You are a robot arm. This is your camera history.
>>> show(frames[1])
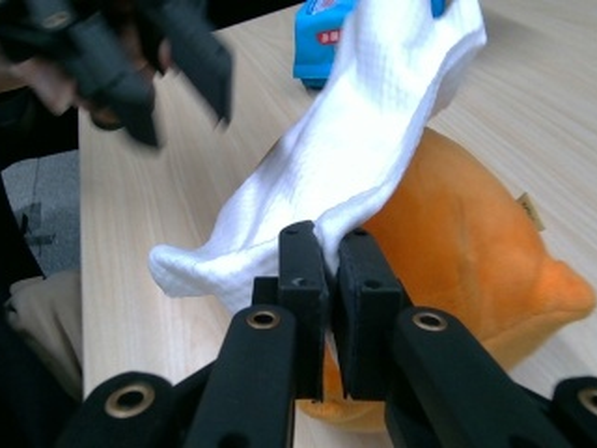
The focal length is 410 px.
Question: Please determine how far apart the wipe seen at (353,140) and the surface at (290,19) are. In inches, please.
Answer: 17.6

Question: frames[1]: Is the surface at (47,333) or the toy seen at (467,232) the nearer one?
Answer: toy seen at (467,232)

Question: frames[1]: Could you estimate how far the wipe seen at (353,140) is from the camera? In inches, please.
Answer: 4.6

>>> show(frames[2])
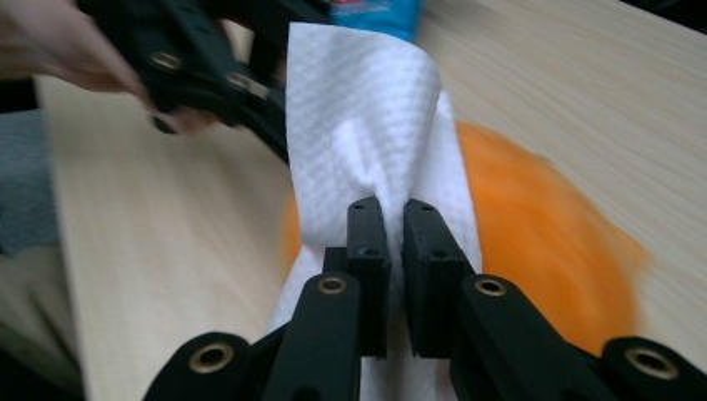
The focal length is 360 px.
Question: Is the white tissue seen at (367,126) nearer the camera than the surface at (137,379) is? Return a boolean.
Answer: True

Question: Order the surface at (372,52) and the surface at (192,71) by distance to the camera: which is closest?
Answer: surface at (372,52)

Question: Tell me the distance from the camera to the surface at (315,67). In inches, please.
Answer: 4.2

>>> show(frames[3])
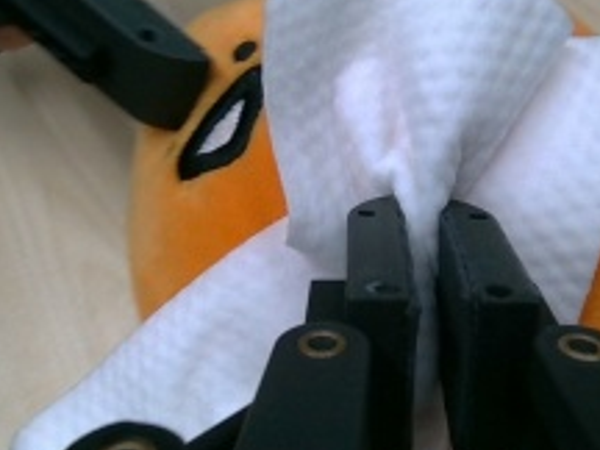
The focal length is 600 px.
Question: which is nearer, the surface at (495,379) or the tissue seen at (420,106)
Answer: surface at (495,379)

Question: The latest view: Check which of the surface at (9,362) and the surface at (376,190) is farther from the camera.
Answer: surface at (9,362)

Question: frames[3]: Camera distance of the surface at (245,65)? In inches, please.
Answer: 5.7

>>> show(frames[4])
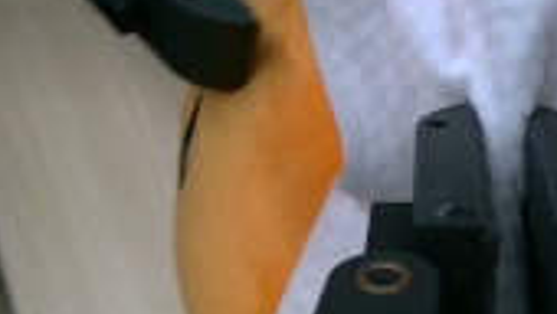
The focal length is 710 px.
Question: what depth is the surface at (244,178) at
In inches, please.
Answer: 5.2

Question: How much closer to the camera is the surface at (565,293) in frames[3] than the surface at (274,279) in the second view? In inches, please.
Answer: 4.0

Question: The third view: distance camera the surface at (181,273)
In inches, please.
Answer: 5.3

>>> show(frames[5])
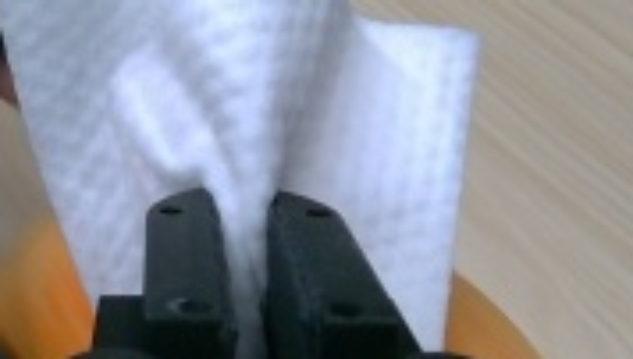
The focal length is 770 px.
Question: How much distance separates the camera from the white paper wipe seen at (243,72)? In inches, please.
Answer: 4.2

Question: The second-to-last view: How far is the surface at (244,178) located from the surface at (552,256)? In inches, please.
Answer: 2.7

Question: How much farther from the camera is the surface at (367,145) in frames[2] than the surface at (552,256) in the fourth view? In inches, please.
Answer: 1.4

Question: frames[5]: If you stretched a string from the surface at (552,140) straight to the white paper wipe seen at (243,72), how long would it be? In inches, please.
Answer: 8.6

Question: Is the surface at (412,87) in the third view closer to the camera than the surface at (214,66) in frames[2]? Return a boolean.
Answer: True

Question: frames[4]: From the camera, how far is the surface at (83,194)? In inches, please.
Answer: 9.8

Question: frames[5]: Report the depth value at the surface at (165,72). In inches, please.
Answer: 4.7

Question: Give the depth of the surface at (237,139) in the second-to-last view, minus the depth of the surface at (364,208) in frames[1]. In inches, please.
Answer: 1.4

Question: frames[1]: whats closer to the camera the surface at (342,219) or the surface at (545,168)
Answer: surface at (342,219)

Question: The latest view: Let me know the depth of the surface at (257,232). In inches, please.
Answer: 4.0

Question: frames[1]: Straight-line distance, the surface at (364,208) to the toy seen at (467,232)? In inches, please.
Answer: 1.6

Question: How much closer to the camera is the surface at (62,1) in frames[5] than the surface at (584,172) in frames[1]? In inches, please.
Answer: 6.0

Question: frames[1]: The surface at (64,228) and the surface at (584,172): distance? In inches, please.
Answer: 58.3

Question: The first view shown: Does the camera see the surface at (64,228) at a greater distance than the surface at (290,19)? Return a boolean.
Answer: True

